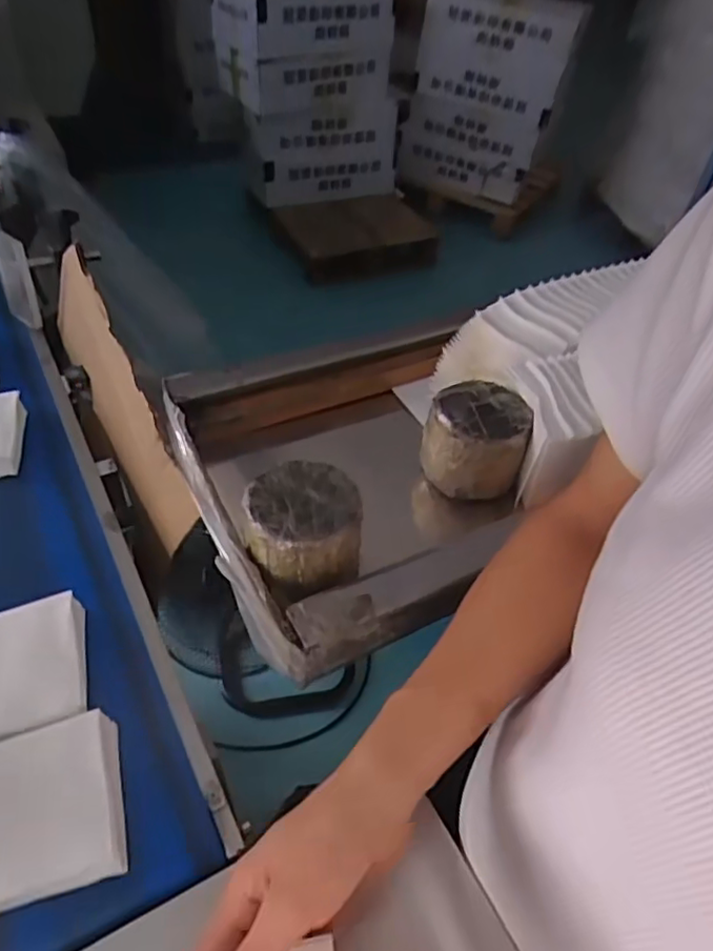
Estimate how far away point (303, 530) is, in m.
0.465
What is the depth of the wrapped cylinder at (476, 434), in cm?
58.2
